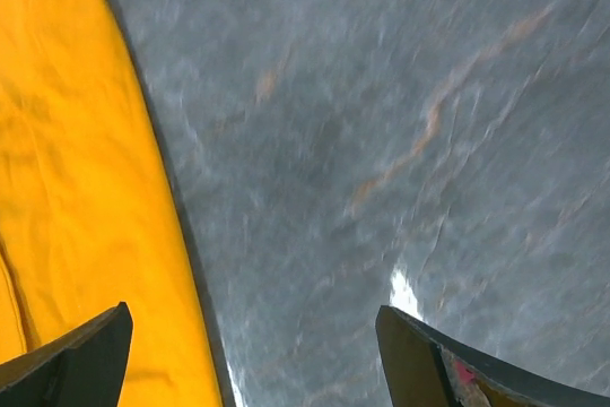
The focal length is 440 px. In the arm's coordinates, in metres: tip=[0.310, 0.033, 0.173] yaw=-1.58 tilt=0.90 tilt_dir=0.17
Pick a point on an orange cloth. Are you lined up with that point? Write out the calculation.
Orange cloth: at (38, 222)
Where the gripper would land if lowered straight down: (303, 287)
Error right in the image ≈ -0.200 m
Error up in the image ≈ 0.048 m
Image right, in the arm's axes = (cos(yaw), sin(yaw)) = (cos(-1.58), sin(-1.58)) = (-0.009, -1.000)
Image up, in the arm's axes = (-sin(yaw), cos(yaw)) = (1.000, -0.009)
Move = error right · image right + error up · image up = -0.200 · (-0.009, -1.000) + 0.048 · (1.000, -0.009) = (0.050, 0.200) m
Goal = tip + move = (0.310, 0.033) + (0.050, 0.200) = (0.360, 0.233) m
Distance to move = √(0.050² + 0.200²) = 0.206 m
Lined up (within 0.02 m)? 0.206 ≥ 0.02, so no
